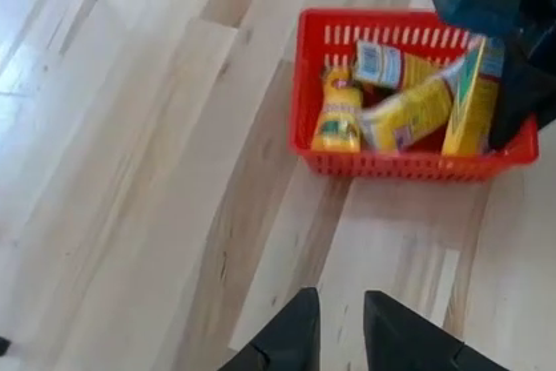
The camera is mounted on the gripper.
Q1. The red basket at (410, 29) sideways from the fingers: how far?
A1. Right by 2.5 inches.

Q2. How far forward until the jaws are level with the yellow packet at (337, 133)?
A2. 7.5 inches.

Q3. Hey, is the hand aimed at the yellow packet at (337, 133) to within about 0.5 inches?
A3. No.

Q4. In the camera's picture, would you move the gripper up or down to point at the red basket at (410, 29)?
A4. Up.

